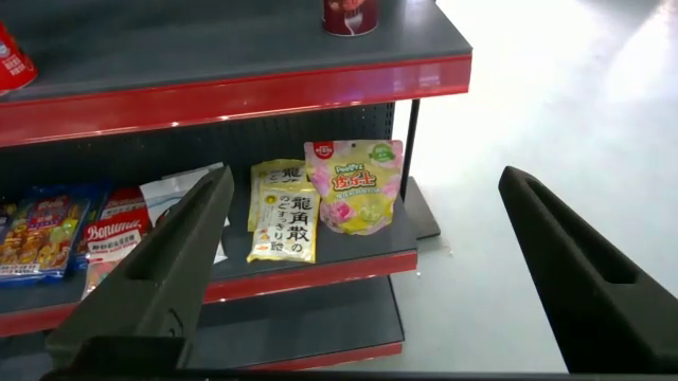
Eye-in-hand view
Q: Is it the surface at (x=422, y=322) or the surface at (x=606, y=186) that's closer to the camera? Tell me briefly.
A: The surface at (x=422, y=322), I think.
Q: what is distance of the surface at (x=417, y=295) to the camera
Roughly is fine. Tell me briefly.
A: 126 cm.
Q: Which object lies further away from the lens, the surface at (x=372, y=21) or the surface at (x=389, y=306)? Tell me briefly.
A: The surface at (x=389, y=306) is the more distant one.
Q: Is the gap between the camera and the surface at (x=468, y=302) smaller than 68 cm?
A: No
